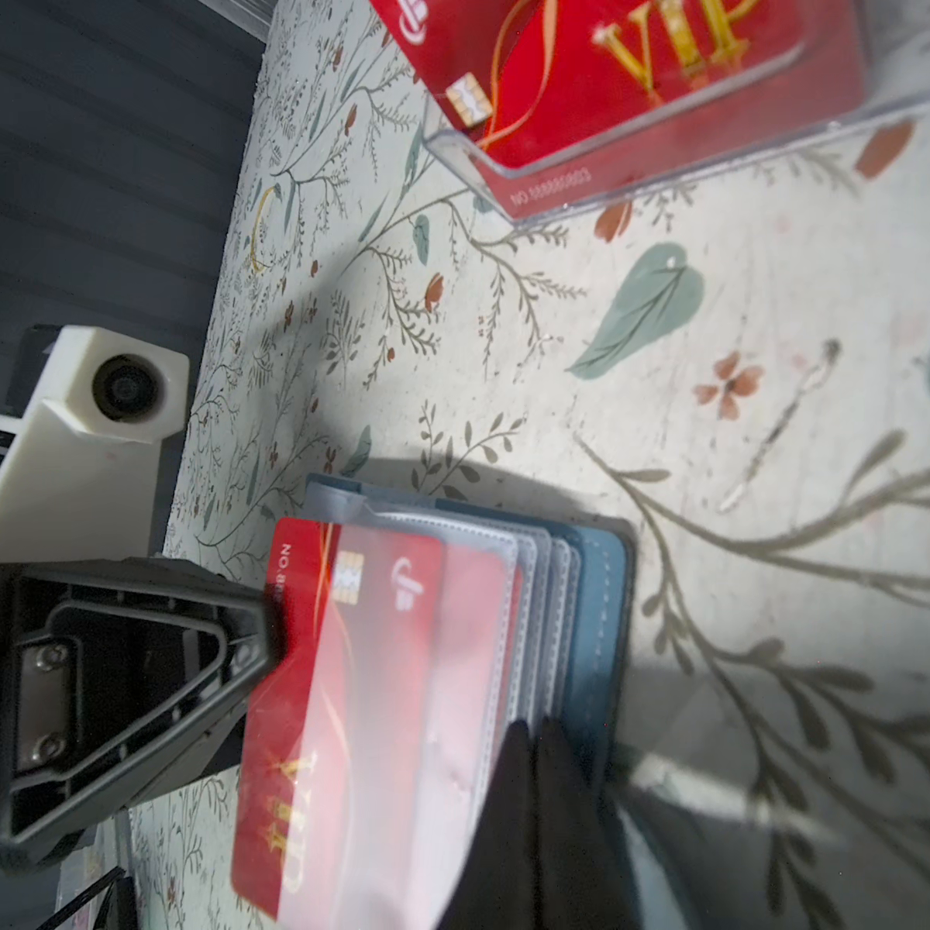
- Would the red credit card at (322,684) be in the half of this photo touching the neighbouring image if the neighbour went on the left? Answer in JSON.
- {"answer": "yes"}
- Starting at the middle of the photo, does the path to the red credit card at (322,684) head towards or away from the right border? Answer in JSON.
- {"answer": "away from"}
